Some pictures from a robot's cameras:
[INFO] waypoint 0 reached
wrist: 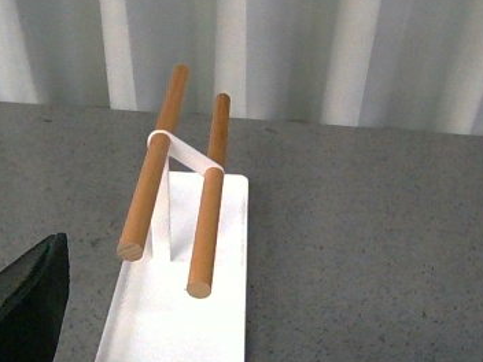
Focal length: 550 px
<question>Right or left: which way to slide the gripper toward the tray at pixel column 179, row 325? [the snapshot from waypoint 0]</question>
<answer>left</answer>
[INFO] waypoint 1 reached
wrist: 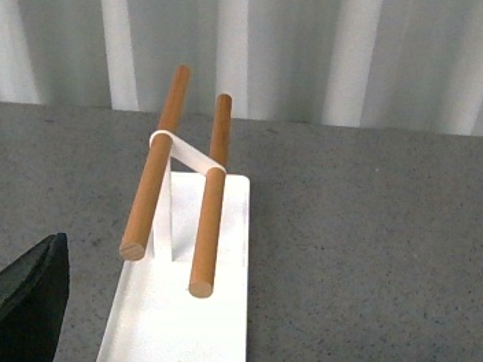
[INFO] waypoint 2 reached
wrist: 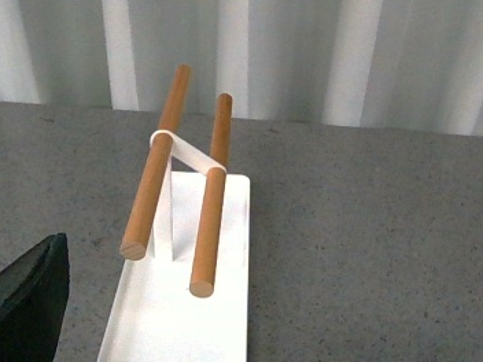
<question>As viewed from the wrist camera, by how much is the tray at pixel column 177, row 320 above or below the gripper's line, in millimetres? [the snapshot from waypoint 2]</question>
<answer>268 down</answer>
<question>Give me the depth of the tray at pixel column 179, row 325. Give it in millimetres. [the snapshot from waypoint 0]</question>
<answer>427</answer>
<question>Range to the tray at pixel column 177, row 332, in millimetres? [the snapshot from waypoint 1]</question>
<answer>422</answer>
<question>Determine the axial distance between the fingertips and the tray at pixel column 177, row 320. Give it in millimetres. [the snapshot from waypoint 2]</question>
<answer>227</answer>
